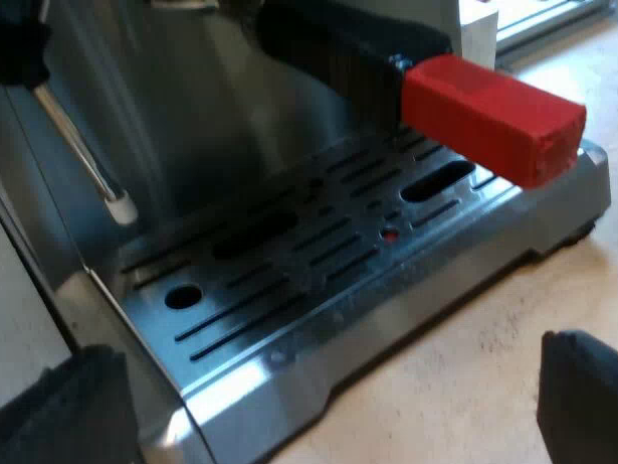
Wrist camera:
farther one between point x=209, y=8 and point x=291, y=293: point x=291, y=293
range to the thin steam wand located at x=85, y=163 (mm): 297
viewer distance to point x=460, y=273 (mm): 330
